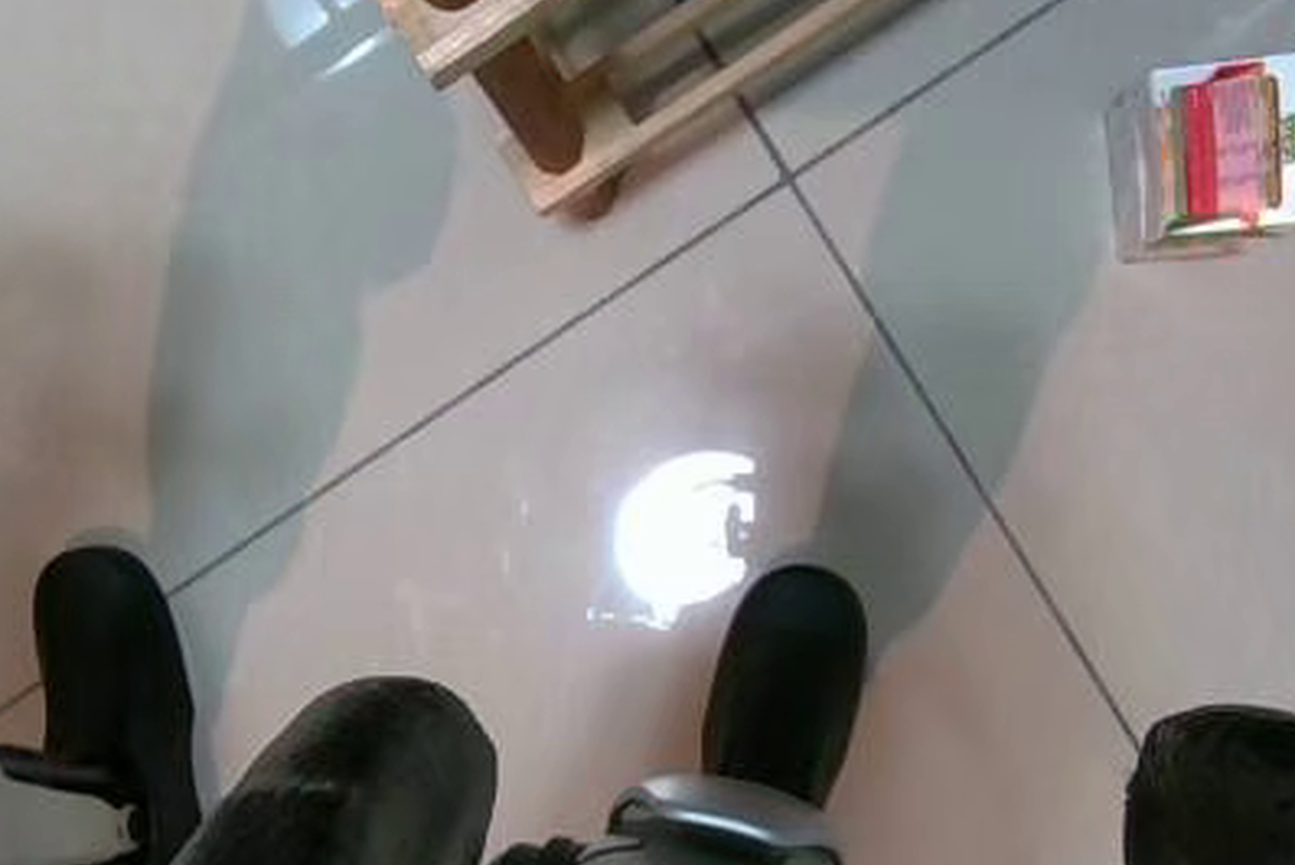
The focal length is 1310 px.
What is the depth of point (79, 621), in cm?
65.5
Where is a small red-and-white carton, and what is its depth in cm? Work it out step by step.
Location: (1237, 148)
Endpoints: (1246, 61), (1266, 236)
Span in the image = √((1266 - 1246)² + (236 - 61)²) = 176 px
True span ≈ 7.1 cm
Distance from the camera = focal length · true span / span in the image = 1310 · 7.1 / 176 = 52.8 cm
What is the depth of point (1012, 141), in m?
0.600
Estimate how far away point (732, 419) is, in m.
0.641
